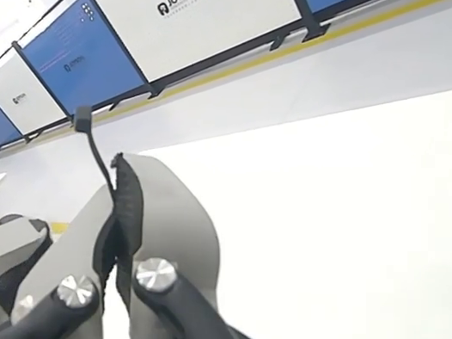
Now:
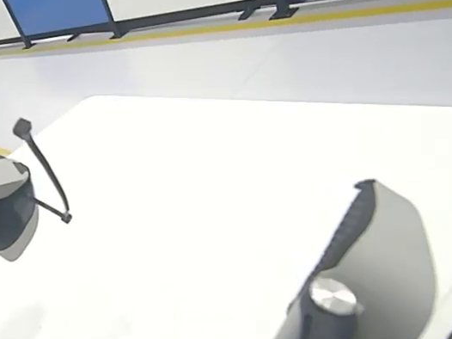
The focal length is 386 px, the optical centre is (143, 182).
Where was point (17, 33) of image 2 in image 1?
[63, 114]
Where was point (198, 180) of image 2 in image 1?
[261, 211]
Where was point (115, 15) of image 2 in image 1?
[149, 77]
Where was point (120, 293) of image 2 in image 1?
out of view
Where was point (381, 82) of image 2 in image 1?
[442, 72]
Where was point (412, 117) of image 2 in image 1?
out of view
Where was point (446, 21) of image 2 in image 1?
out of view
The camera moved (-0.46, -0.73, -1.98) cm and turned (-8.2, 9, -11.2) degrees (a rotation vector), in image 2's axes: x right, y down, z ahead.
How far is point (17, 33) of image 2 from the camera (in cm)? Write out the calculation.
Match in image 1: (63, 114)
Lens distortion: small
Without the rotation = (63, 114) rotated by (8.2, -9, 11.2) degrees = (15, 29)
Shift in y = 29 - 33 = -4 px, too small to triangulate
Estimated depth ≈ 372.6 cm
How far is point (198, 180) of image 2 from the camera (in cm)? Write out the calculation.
Match in image 1: (261, 211)
Lens distortion: small
Without the rotation = (261, 211) rotated by (8.2, -9, 11.2) degrees = (195, 172)
Shift in y = 172 - 180 = -8 px, too small to triangulate
Estimated depth ≈ 43.1 cm
